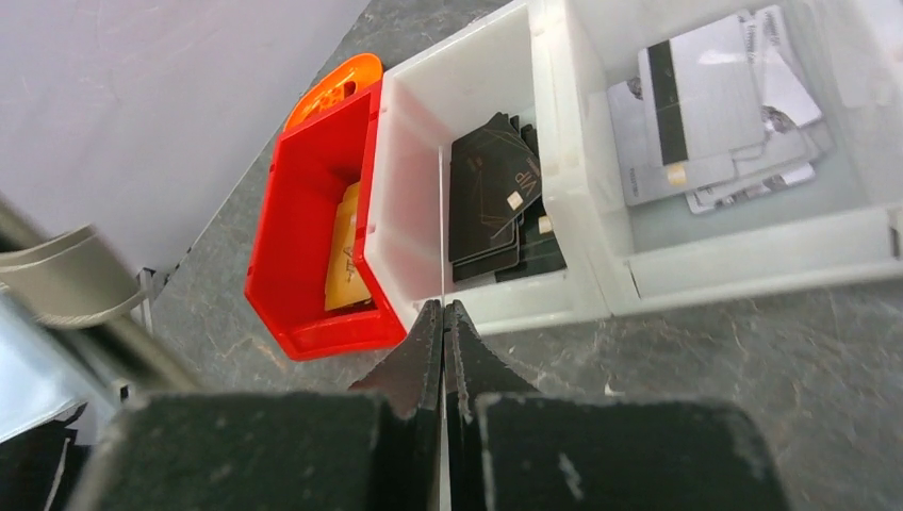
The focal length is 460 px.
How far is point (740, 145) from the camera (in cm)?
23.1
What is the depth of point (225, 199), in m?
0.622
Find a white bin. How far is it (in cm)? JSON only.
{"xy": [465, 80], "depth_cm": 30.9}
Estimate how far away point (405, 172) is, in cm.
30.1
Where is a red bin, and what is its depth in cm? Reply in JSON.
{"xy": [324, 151], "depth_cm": 38.5}
